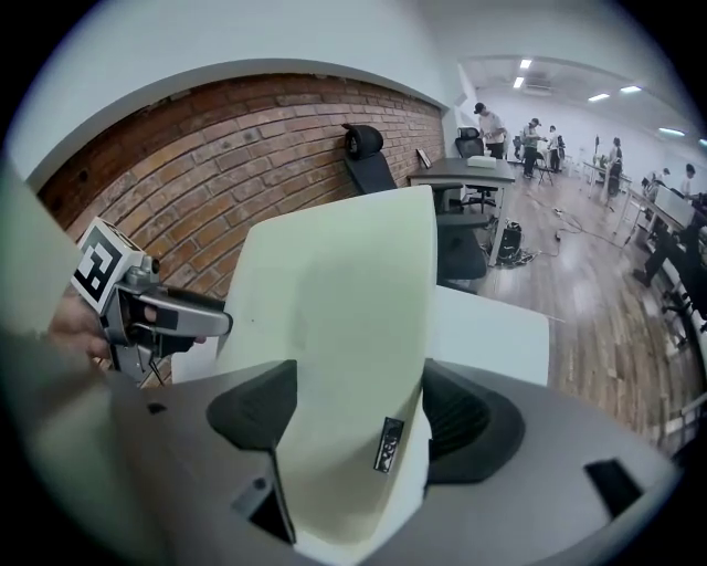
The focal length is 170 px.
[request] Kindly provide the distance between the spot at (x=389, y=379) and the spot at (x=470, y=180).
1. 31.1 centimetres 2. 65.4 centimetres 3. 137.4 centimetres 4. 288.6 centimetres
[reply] 3.
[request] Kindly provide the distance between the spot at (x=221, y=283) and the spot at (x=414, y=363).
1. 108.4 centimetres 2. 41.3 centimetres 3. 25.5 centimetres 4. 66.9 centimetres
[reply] 4.
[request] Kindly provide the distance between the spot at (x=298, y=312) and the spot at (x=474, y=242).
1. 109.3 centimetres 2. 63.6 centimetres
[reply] 1.
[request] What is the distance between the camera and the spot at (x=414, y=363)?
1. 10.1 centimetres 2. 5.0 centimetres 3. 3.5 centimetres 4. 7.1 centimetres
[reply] 4.
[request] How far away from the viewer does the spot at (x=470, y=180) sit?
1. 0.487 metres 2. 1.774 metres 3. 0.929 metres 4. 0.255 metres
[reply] 3.
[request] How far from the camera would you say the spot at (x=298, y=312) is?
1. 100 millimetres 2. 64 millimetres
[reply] 1.
